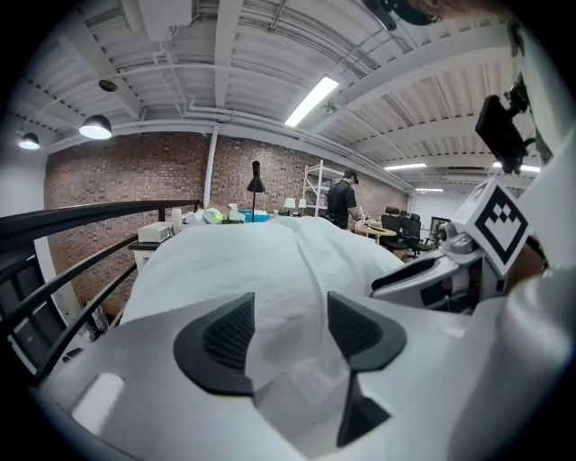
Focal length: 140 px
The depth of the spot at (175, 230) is 0.72m.
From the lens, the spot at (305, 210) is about 3.36m away.
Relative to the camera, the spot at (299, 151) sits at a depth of 3.07m.
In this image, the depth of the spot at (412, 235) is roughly 2.70m.
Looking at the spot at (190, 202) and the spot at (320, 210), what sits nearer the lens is the spot at (190, 202).
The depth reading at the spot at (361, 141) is 3.10m.
